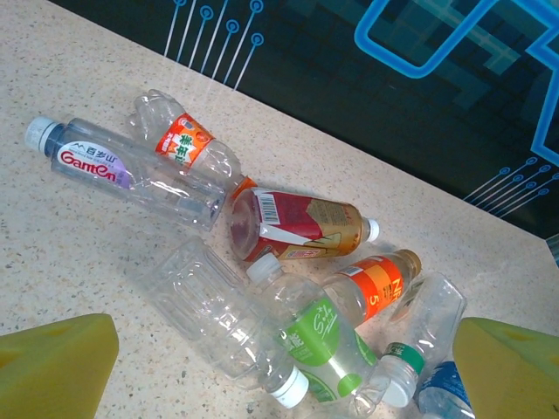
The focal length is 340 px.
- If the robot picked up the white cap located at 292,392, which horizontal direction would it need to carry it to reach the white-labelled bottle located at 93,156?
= left
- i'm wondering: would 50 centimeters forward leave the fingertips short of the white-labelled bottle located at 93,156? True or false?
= False.
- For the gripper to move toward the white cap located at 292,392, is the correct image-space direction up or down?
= down
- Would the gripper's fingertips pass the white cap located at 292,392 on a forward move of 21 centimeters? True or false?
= True.
